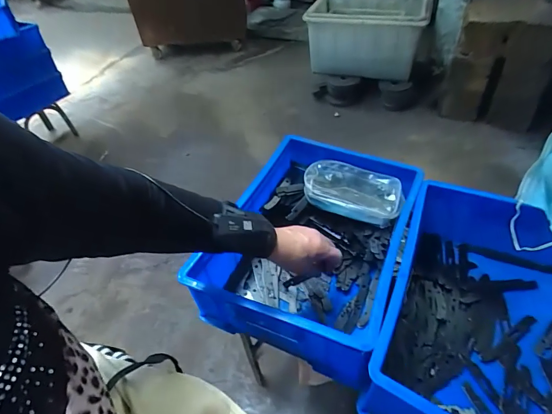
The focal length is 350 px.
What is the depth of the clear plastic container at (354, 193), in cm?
71.0
